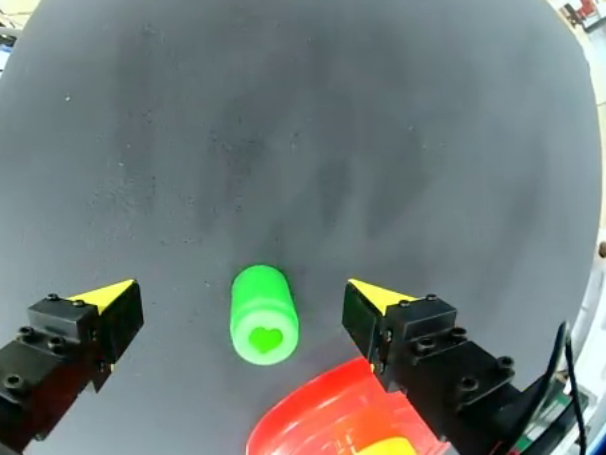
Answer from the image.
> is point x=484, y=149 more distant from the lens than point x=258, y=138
yes
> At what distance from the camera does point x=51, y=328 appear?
5.3 cm
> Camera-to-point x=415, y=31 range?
13.9 cm
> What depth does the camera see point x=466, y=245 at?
15.5 cm
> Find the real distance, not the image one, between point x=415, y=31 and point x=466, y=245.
13.7 cm
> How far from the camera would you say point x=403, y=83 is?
14.0 cm
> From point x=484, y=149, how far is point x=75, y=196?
24.9 cm
